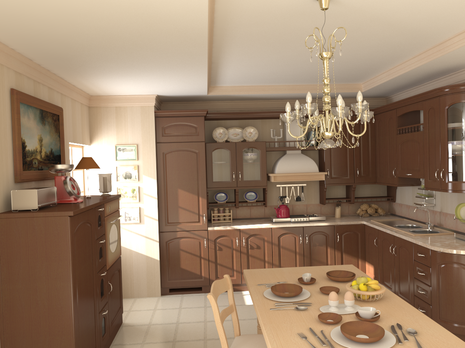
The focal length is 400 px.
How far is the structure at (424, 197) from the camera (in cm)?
473.7
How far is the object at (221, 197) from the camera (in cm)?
552.4
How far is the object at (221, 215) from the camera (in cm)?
549.0
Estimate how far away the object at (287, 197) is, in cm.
568.6
